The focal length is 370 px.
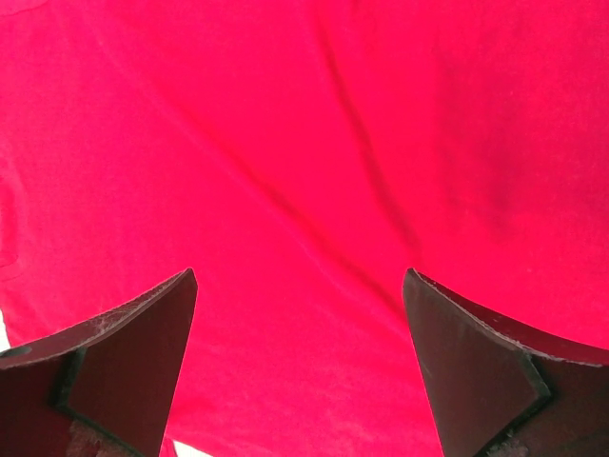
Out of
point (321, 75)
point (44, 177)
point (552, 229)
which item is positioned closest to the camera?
point (552, 229)

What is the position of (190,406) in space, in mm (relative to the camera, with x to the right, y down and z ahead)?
(-100, 158, 330)

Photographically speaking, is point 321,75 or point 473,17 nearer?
point 473,17

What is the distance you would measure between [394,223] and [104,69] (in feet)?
0.90

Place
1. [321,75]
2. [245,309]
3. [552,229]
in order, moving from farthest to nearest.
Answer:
1. [245,309]
2. [321,75]
3. [552,229]

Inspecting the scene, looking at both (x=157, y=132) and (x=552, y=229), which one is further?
(x=157, y=132)

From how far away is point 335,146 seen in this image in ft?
0.79

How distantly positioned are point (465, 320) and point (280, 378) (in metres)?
0.22

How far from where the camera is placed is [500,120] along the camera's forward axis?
0.664 feet

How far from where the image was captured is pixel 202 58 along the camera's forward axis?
10.80 inches

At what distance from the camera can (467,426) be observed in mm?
93

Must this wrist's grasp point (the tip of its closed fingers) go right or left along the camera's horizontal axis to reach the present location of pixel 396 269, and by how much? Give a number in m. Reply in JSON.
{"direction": "right", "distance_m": 0.061}

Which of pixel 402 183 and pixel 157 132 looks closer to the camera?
pixel 402 183

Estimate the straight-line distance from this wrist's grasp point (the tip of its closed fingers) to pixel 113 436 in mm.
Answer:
81

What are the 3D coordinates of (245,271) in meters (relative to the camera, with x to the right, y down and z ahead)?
(-0.044, 0.032, 0.284)

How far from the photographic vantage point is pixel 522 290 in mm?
208

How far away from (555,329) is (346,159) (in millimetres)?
155

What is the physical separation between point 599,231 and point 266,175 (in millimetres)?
198

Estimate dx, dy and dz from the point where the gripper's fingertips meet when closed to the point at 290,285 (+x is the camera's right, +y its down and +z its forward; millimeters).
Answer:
(-7, 19, 120)

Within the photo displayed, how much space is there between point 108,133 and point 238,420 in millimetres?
270

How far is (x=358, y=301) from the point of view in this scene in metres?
0.25

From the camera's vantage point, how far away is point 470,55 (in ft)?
0.67

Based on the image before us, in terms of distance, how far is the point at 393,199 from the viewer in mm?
231

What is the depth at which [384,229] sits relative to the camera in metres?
0.24

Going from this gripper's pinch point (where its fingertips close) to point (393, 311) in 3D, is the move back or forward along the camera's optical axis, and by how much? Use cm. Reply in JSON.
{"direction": "forward", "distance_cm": 9.1}

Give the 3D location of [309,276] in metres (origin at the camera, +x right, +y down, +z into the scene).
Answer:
(0.005, 0.033, 0.261)

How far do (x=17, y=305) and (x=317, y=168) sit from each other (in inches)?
15.47
